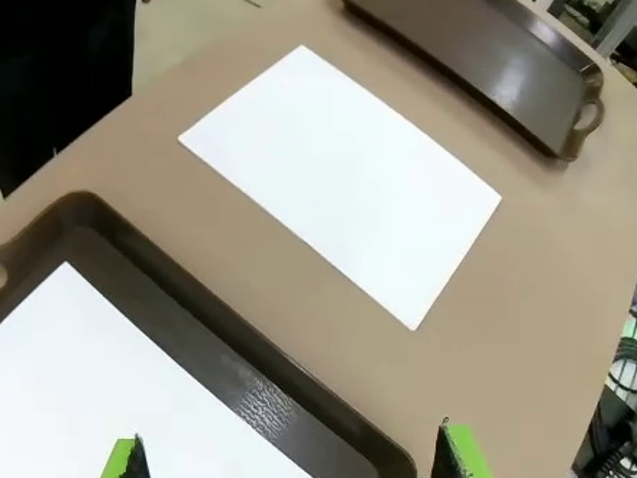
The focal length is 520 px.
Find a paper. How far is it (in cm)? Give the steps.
Location: (314, 149)
Opposite edges: (243, 88), (458, 264)
Size in the image = √((458 - 243)² + (264 - 88)²) = 278 px
Actual size ≈ 29.8 cm
Depth = focal length × actual size / size in the image = 520 × 29.8 / 278 = 55.7 cm
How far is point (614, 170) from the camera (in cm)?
62.7
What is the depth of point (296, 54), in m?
0.586
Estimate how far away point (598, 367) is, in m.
0.500
